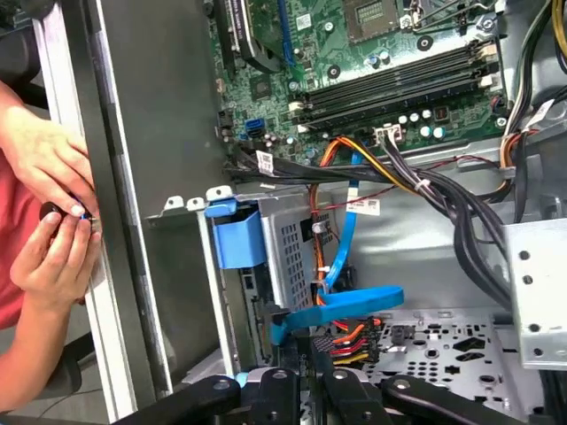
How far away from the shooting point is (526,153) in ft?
0.67

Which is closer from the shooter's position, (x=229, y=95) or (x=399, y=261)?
(x=399, y=261)

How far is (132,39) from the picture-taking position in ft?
0.79

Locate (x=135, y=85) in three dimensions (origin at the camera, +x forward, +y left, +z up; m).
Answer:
(0.237, 0.099, 0.089)

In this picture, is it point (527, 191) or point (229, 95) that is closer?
point (527, 191)

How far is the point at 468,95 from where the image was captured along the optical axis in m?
0.27

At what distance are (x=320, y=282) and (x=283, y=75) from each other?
19.5 cm

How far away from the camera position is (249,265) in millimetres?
199

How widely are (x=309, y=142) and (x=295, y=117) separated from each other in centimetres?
2.9

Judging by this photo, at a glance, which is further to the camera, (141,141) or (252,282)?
(141,141)

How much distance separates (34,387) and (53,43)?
0.53 meters

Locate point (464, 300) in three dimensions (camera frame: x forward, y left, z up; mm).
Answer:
(299, -157, -72)

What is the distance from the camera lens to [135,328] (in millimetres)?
219

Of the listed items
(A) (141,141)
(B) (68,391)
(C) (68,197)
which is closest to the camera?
(A) (141,141)

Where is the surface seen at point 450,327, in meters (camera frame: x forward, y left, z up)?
(0.290, -0.141, -0.092)

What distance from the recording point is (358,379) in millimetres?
113

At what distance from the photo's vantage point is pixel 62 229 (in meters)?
0.42

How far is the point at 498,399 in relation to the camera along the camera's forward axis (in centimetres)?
18.9

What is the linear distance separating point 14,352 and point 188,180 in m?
0.47

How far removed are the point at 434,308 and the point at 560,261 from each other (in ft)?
0.62

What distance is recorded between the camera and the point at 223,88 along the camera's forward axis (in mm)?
353

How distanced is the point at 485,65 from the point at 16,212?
2.372ft

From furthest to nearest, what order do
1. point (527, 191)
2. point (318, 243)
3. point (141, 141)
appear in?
point (318, 243)
point (141, 141)
point (527, 191)
